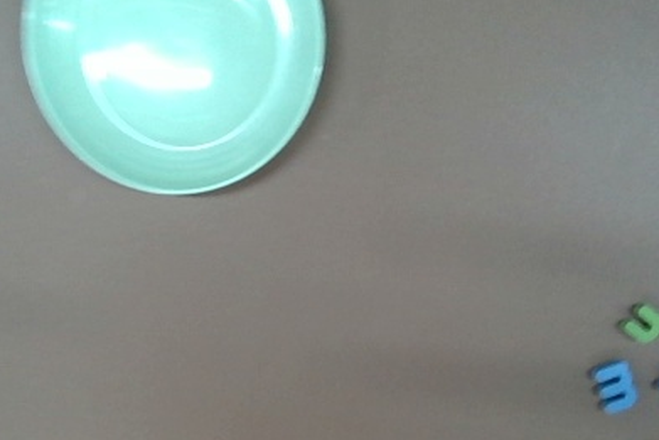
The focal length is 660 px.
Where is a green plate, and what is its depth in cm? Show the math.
Position in the image: (172, 48)
Edge pixels: (22, 49), (324, 49)
Apparent size = 324 - 22 = 302 px
True size ≈ 20.1 cm
Depth = focal length * true size / apparent size = 660 * 20.1 / 302 = 43.9 cm
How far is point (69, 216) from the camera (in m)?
0.487
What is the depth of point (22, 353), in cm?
51.8
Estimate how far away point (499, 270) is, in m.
0.478
